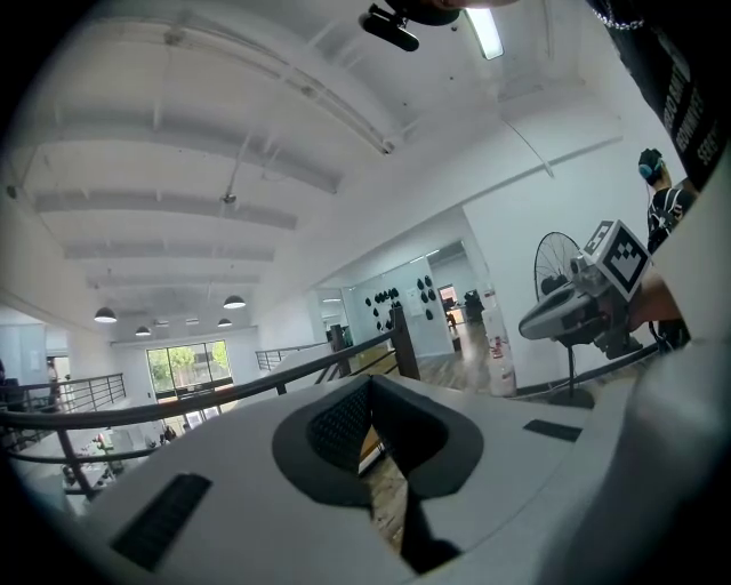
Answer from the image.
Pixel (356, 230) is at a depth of 2.613 meters.
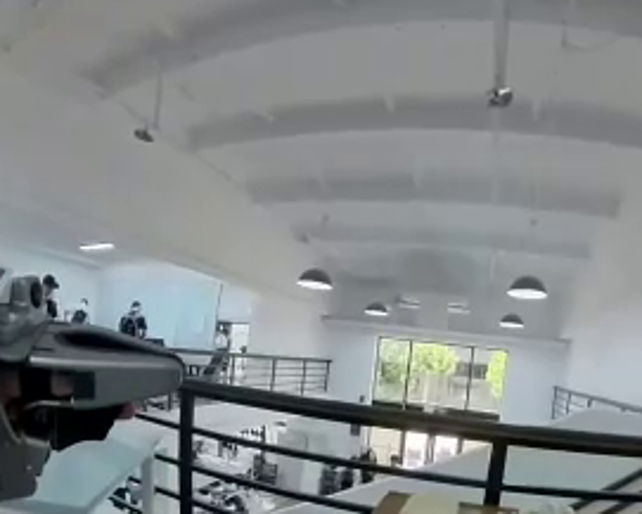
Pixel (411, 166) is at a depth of 4.783 meters.
